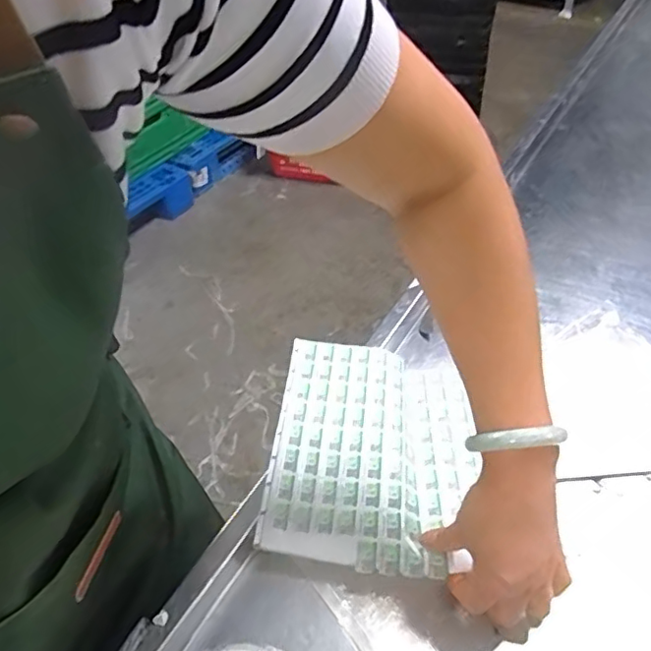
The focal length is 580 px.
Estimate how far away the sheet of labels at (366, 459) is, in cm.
57.7
